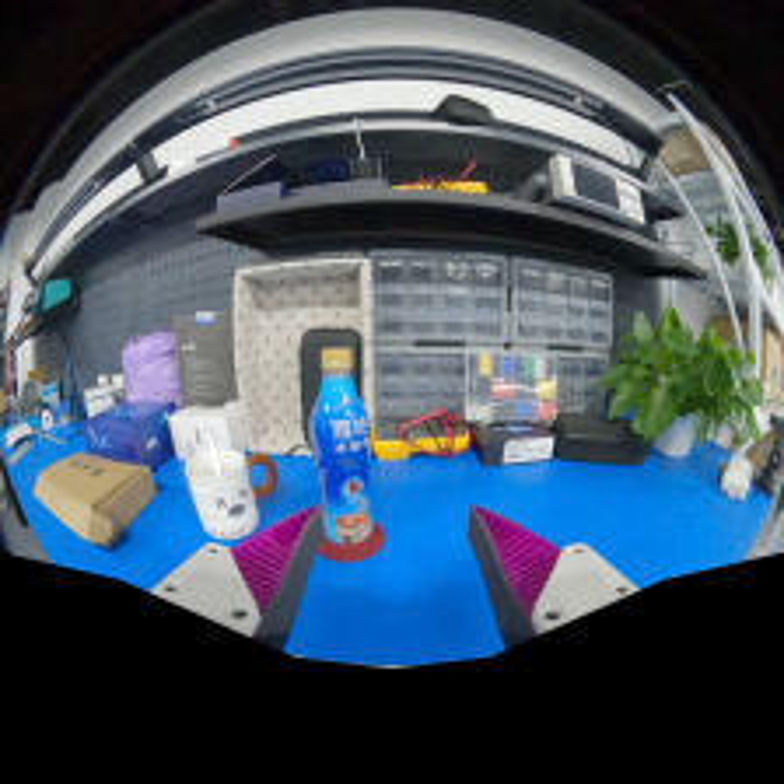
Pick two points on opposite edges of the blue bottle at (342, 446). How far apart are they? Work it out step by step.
Actual size ≈ 6.9 cm
Edge pixels: (314, 448), (369, 446)
Size in the image = sqrt((369 - 314)^2 + (448 - 446)^2) = 55 px
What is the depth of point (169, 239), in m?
0.88
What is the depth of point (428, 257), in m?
0.69
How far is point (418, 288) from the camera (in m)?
0.71
